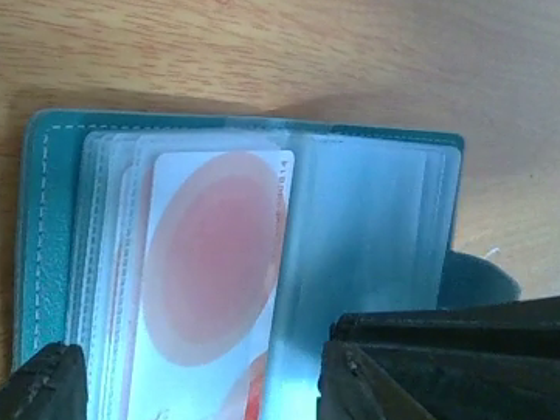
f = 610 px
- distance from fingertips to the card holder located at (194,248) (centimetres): 4
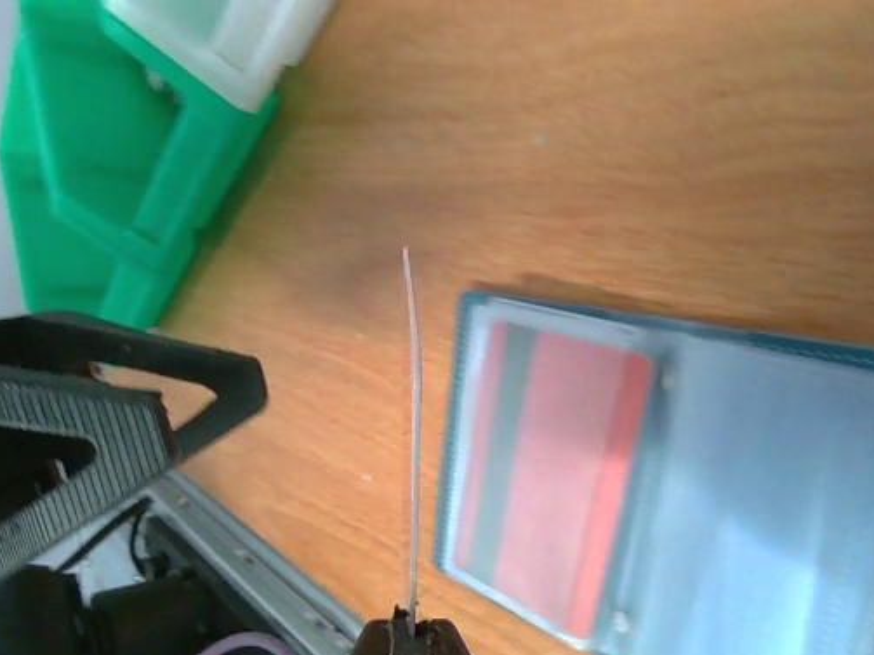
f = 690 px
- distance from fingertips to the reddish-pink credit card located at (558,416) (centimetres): 11
